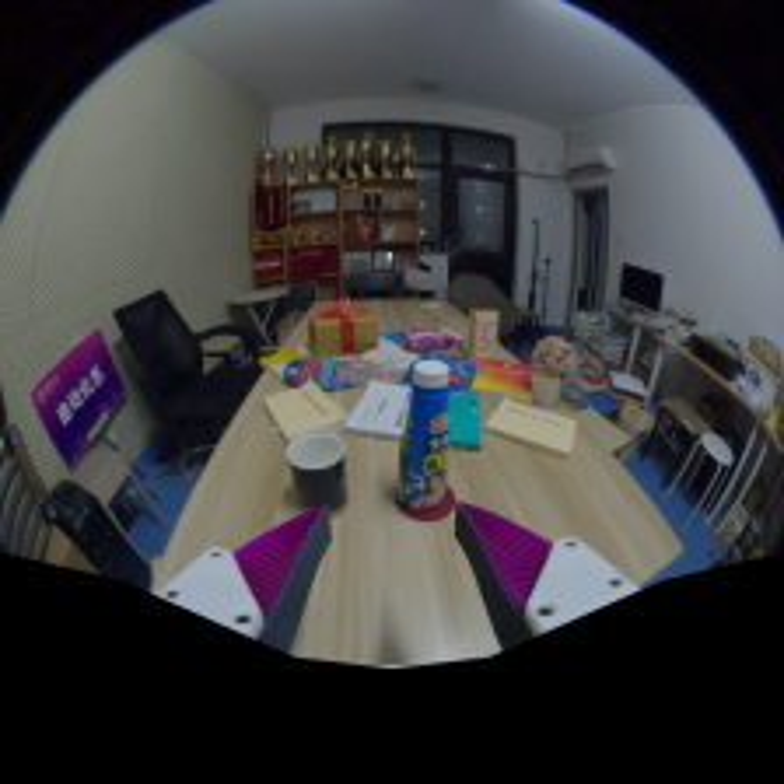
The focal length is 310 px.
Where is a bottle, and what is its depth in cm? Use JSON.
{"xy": [428, 435], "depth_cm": 36.5}
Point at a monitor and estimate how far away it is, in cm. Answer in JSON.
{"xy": [642, 299], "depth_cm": 194.5}
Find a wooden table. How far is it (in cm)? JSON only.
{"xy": [379, 579], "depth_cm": 32.1}
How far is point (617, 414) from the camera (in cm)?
161.4
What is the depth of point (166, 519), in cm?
105.2
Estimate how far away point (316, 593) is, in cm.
29.6
